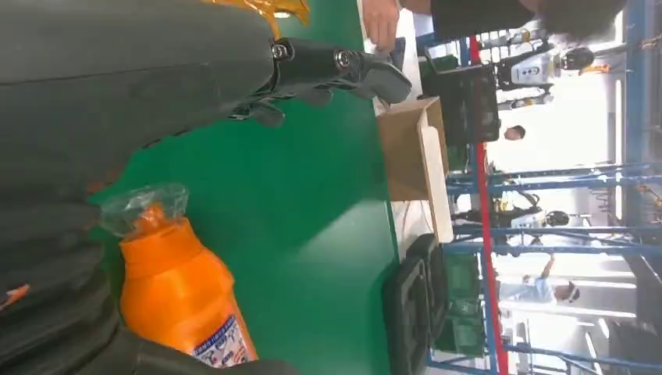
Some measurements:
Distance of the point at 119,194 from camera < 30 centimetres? yes
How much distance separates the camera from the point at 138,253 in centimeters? ~22.8 centimetres
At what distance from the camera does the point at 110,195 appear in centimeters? ~24.1 centimetres
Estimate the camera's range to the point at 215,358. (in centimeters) ~25.3 centimetres
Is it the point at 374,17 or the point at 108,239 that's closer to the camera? the point at 108,239
